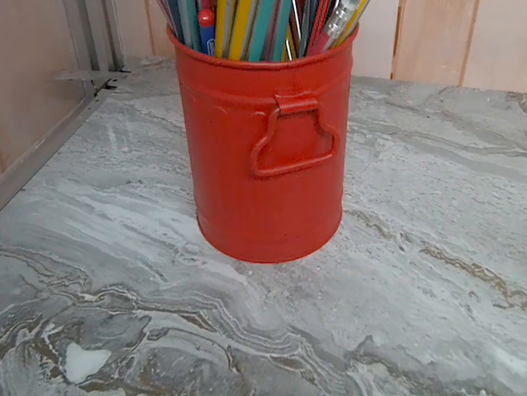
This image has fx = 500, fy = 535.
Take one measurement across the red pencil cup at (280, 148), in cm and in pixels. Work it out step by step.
True span ≈ 8.2 cm
Edge pixels: (187, 145), (345, 151)
Apparent span = sqrt((345 - 187)^2 + (151 - 145)^2) = 158 px
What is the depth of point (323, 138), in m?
0.252
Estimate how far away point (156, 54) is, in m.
0.503
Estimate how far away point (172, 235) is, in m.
0.298
